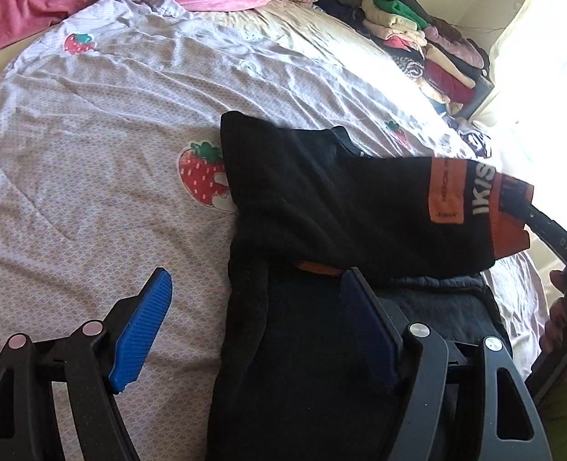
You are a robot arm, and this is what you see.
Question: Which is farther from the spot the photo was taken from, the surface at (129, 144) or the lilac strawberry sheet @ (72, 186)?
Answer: the surface at (129, 144)

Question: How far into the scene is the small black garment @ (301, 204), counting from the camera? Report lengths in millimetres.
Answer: About 231 millimetres.

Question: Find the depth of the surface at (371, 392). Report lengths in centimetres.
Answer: Depth: 17.6 centimetres.

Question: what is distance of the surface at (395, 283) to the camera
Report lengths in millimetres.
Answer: About 258 millimetres from the camera.

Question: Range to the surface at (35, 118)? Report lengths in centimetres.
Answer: It's about 17.1 centimetres away.

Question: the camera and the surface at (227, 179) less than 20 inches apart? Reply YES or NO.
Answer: YES

